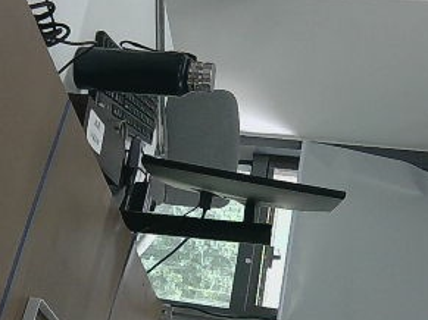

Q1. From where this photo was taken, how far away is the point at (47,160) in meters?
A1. 0.78 metres from the camera.

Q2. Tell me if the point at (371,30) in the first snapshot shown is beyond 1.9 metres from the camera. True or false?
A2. true

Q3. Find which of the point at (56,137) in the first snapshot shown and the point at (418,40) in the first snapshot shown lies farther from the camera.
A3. The point at (418,40) in the first snapshot shown, I'd say.

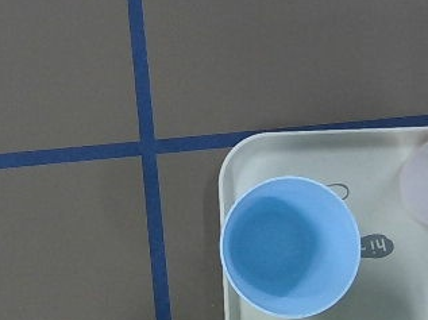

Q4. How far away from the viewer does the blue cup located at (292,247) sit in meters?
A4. The camera is 0.41 metres from the blue cup located at (292,247).

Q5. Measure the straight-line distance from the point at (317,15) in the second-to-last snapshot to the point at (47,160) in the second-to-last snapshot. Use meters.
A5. My estimate is 1.84 metres.

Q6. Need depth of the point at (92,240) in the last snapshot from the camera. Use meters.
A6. The point at (92,240) in the last snapshot sits about 0.41 metres away.

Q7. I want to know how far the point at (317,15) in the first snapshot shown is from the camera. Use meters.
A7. The depth is 2.46 metres.

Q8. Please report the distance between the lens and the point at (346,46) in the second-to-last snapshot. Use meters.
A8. Its depth is about 2.58 metres.

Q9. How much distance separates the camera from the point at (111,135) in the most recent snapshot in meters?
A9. I'd estimate 0.42 metres.

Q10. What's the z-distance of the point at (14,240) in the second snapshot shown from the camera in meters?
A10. Around 0.41 metres.

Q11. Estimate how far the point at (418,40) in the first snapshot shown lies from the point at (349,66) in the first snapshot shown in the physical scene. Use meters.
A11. It comes to 0.28 metres.

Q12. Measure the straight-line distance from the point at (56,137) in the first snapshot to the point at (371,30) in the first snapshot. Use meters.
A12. Approximately 1.90 metres.

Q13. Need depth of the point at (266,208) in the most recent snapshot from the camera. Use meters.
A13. About 0.41 metres.

